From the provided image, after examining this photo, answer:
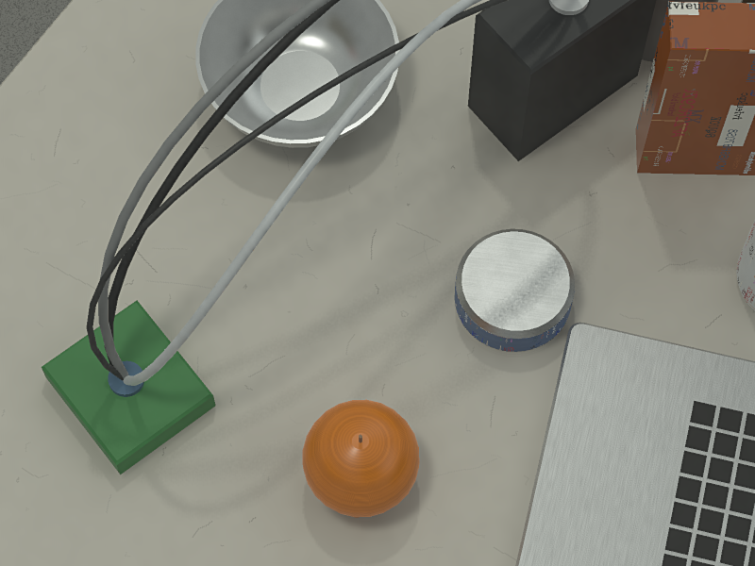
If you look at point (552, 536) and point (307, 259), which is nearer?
point (552, 536)

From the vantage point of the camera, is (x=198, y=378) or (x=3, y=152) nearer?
(x=198, y=378)

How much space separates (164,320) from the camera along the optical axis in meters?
1.409

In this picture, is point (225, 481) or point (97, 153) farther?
point (97, 153)

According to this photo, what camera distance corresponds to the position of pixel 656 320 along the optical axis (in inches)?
55.44

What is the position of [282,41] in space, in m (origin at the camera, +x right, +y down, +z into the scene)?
(-0.060, -0.152, 1.222)

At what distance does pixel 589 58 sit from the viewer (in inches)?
54.61

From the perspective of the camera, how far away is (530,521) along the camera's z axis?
133.6 cm

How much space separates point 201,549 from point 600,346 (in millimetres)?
316

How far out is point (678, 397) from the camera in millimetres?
1372

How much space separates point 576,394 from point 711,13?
0.282 m

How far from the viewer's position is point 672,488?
134.6cm

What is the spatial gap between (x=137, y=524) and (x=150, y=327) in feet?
0.458

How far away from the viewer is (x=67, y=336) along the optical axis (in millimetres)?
1404

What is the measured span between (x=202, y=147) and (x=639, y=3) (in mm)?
344

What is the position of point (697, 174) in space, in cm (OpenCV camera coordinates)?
(24.0, -8.2, 145.3)

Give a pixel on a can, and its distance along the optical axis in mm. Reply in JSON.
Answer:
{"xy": [513, 290], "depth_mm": 1380}

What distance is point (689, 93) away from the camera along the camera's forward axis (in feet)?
4.398
